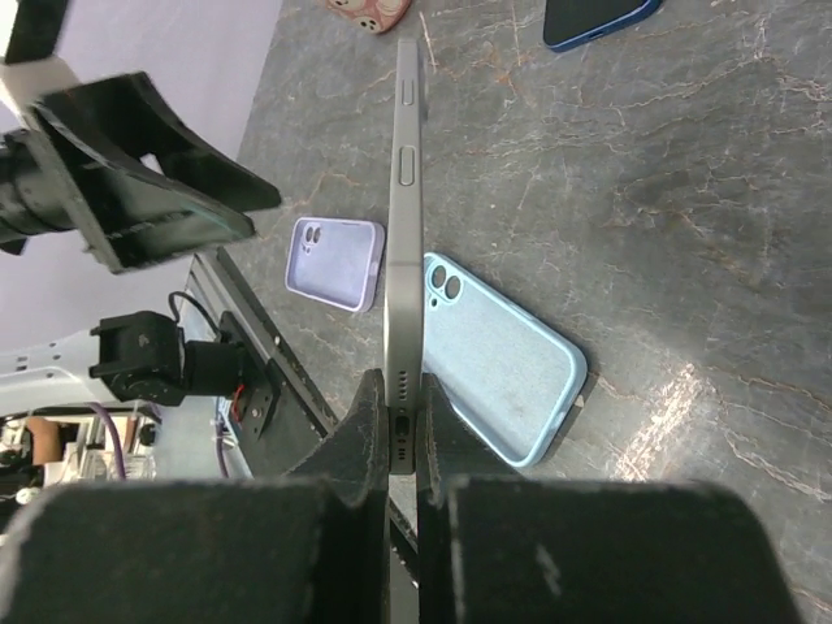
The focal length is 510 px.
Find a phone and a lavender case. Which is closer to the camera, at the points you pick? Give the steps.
Phone: at (406, 247), depth ≈ 10.3 cm
Lavender case: at (333, 252), depth ≈ 47.2 cm
Compare the depths: 10.3 < 47.2
Answer: phone
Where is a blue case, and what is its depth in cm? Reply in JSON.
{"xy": [512, 376], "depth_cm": 29.6}
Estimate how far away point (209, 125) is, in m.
0.749
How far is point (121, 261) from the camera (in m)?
0.298
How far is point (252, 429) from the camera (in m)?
0.552
